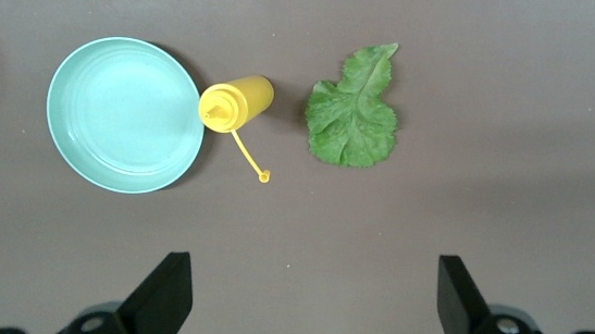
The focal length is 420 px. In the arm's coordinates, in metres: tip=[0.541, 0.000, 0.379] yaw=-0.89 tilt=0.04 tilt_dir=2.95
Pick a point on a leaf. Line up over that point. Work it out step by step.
Leaf: at (354, 111)
Where the gripper would land: (343, 117)
Error right in the image ~ 0.013 m
Error up in the image ~ 0.009 m
Image right, in the arm's axes = (cos(yaw), sin(yaw)) = (cos(-0.89), sin(-0.89)) = (0.629, -0.777)
Image up, in the arm's axes = (-sin(yaw), cos(yaw)) = (0.777, 0.629)
Move = error right * image right + error up * image up = 0.013 * (0.629, -0.777) + 0.009 * (0.777, 0.629) = (0.015, -0.004) m
Target = tip + move = (0.541, 0.000) + (0.015, -0.004) = (0.556, -0.004) m
Distance to move = sqrt(0.015**2 + (-0.004)**2) = 0.016 m
Lined up to begin with (within 0.02 m)? 0.016 < 0.02, so yes
